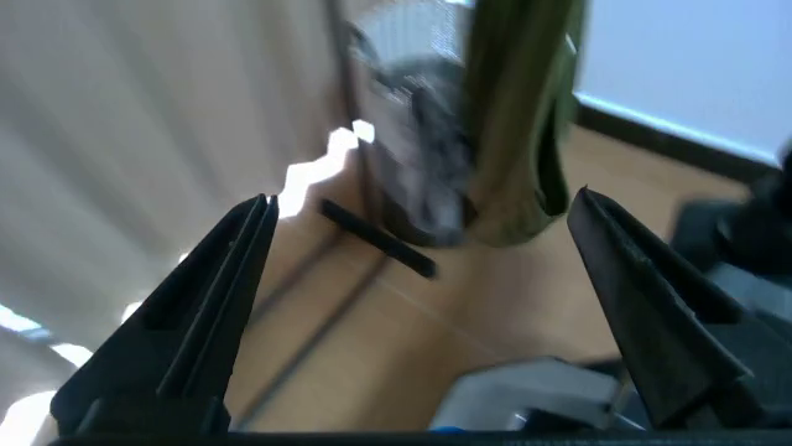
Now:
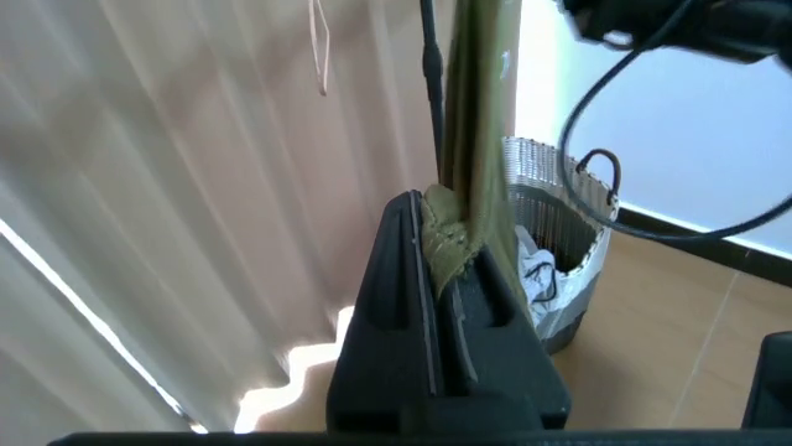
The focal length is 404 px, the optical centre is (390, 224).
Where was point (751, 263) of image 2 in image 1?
[668, 146]
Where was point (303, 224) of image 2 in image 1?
[171, 99]
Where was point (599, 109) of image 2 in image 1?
out of view
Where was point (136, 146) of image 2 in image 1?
out of view
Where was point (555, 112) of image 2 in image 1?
out of view
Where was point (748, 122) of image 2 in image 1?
out of view
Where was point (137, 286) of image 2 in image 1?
out of view
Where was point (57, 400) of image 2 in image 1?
out of view
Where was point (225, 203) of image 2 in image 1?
[36, 61]
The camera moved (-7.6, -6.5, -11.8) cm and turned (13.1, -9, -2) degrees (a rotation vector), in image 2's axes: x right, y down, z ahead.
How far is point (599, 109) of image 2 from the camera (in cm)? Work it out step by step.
Match in image 1: out of view, so can't triangulate
Depth by eye ~ 128.1 cm
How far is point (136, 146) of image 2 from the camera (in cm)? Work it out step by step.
Match in image 1: out of view, so can't triangulate
Depth by eye ~ 65.8 cm
